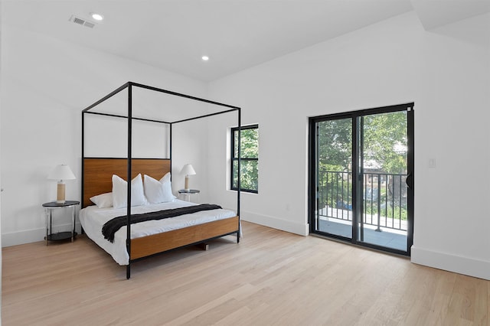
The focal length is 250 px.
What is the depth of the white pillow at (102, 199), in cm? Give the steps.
Edges: (90, 201), (112, 197)
Real size ≈ 33.5 cm
Size in the image = √((112 − 90)² + (201 − 197)²) = 22 px
Distance = focal length × real size ÷ size in the image = 250 × 33.5 ÷ 22 = 380.7 cm
